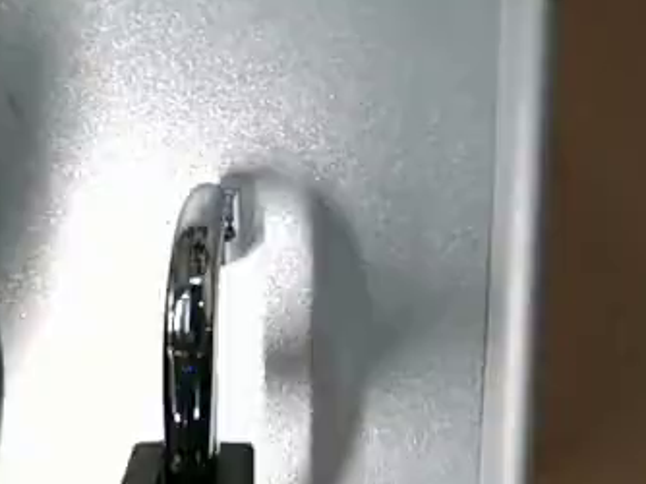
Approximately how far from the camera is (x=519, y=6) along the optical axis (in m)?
0.172

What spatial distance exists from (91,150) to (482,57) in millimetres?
97

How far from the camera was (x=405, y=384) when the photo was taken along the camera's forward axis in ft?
0.622

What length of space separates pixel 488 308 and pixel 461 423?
3.0 centimetres

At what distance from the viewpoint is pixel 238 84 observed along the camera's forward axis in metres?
0.179

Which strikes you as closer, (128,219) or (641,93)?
(128,219)

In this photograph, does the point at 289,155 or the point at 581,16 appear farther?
the point at 581,16

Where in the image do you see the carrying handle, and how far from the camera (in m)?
(192, 279), 0.142 m

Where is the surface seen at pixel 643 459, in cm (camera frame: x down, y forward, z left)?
(9.5, 34.8, -13.9)

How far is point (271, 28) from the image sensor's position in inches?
6.93

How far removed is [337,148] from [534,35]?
0.051 metres

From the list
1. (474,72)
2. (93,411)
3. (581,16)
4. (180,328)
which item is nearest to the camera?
(180,328)

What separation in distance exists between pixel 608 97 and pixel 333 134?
187 millimetres

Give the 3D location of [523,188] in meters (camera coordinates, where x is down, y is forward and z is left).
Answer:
(-0.013, 0.180, -0.046)

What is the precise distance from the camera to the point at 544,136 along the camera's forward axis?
180mm

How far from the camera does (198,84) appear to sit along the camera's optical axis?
0.180 m

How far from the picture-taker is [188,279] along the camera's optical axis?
0.467ft

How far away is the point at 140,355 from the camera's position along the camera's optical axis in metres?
0.192
